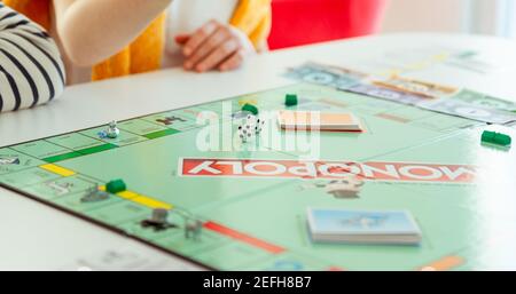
Give me the range from the camera to the game token at (158, 220). [cm] About 109.2 cm.
How far away from the viewer does the playing card stack at (362, 227) sit, in cm? About 107.4 cm.
How far is the point at (0, 200) from me, looking through this camera, in cm? About 115.3 cm.
